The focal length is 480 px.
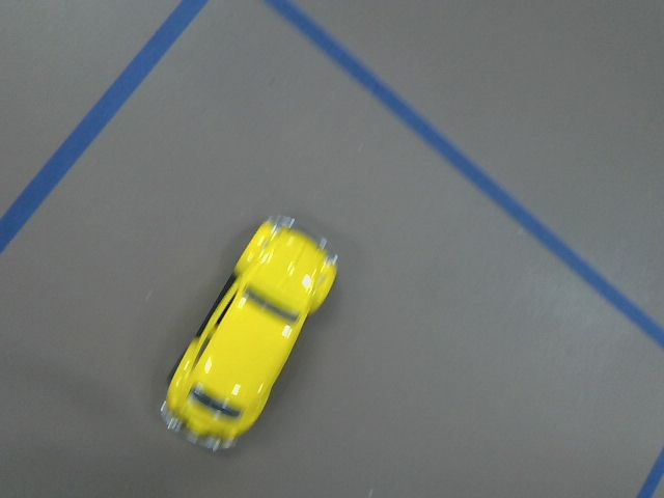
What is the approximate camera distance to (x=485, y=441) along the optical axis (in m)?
0.287

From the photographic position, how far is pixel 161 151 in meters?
0.248

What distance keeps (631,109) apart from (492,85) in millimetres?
99

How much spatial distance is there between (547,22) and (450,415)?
24.5cm

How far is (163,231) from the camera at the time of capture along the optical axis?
0.248 metres

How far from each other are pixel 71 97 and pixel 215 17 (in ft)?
0.276

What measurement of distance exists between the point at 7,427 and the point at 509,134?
1.030 ft

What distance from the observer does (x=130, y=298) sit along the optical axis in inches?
9.63

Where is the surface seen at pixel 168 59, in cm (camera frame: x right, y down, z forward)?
(-8.5, -9.9, 24.9)

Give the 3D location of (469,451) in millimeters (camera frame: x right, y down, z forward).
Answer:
(81, 119, 285)

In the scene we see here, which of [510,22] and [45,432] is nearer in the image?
[45,432]

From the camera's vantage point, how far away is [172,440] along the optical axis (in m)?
0.249

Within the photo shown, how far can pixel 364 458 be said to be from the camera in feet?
0.890

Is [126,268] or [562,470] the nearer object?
[126,268]

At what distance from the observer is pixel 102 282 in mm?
242

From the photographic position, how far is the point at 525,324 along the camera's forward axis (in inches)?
11.57

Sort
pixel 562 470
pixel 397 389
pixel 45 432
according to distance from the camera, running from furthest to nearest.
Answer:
1. pixel 562 470
2. pixel 397 389
3. pixel 45 432

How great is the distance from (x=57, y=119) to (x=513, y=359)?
0.929 ft

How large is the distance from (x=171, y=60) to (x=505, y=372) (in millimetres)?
258

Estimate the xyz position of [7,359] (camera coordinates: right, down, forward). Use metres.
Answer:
(-0.157, 0.053, 0.232)

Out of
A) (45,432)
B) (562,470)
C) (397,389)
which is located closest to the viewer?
(45,432)

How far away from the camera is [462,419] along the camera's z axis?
0.284m
